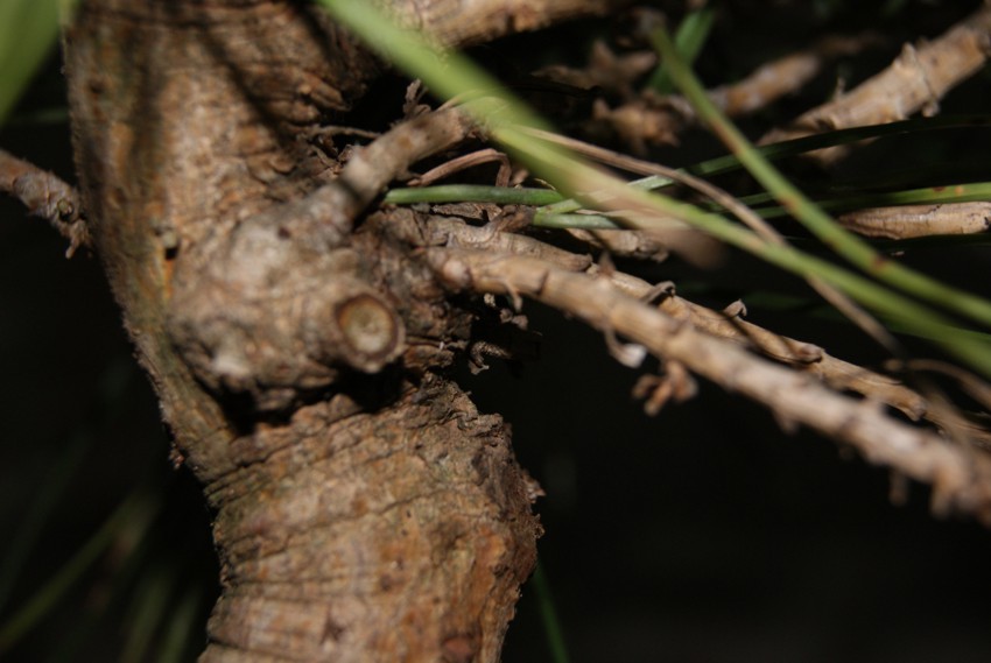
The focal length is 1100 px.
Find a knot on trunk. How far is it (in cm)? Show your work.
Pixel: (279, 314)
Edges: (171, 297), (405, 332)
Size in the image = √((405 - 171)² + (332 - 297)²) = 237 px
Physical size ≈ 2.6 cm
Depth = focal length × physical size / size in the image = 1100 × 2.6 / 237 = 12.1 cm
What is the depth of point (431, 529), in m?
0.135
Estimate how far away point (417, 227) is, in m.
0.133
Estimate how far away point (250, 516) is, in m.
0.136
